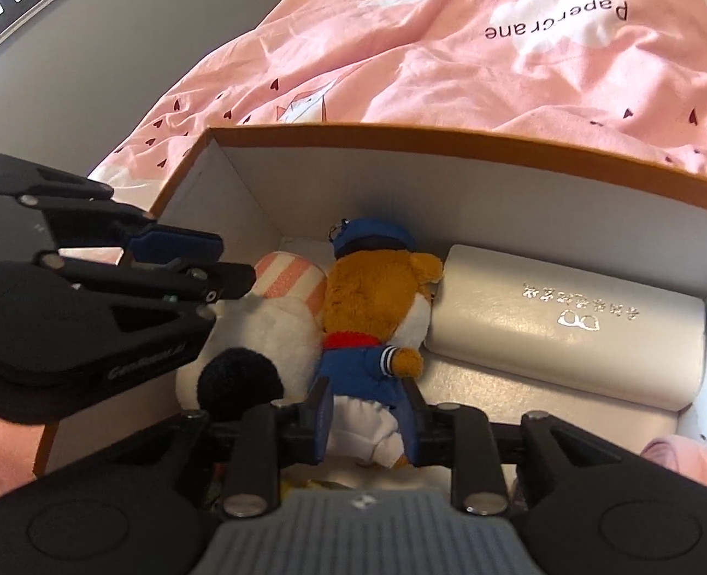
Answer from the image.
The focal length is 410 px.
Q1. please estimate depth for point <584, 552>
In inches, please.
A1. about 1.5 inches

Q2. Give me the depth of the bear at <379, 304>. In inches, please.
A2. about 7.5 inches

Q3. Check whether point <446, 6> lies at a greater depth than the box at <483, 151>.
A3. yes

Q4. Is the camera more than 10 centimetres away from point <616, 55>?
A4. yes

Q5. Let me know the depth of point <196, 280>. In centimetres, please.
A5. about 14.1 centimetres

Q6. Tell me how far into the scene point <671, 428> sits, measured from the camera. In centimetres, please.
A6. about 16.2 centimetres

